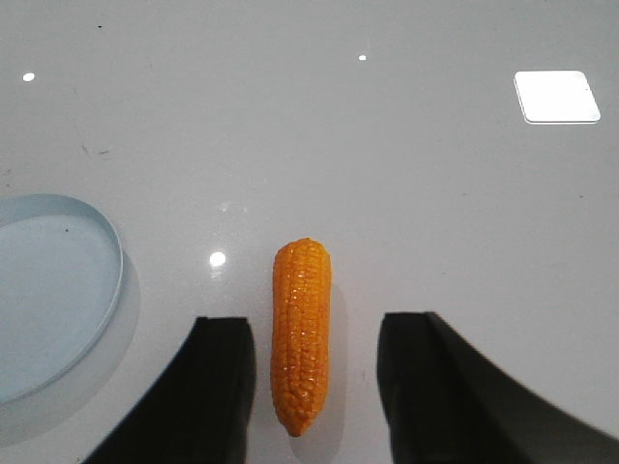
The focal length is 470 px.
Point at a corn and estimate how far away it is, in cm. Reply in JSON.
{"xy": [302, 268], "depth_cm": 34.5}
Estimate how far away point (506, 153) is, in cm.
45.3
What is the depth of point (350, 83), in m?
0.521
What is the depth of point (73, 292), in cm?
39.1
